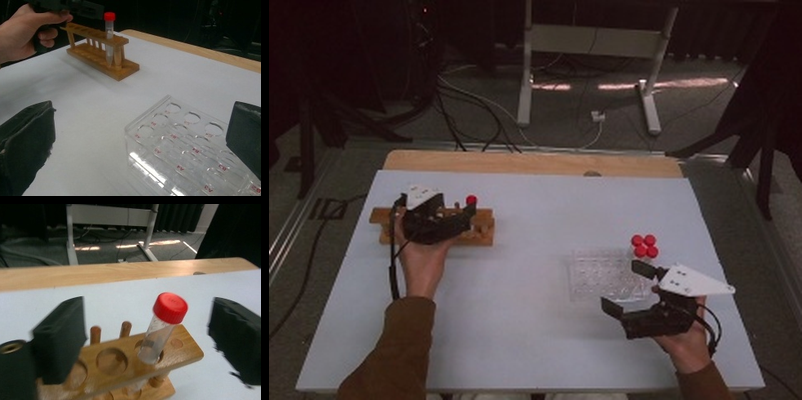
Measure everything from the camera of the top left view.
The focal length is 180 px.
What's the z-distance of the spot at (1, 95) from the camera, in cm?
37.2
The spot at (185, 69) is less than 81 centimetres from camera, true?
yes
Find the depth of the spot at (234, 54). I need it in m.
1.760
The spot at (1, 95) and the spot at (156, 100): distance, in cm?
33.4
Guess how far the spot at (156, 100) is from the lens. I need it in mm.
333
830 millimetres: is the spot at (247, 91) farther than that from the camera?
no
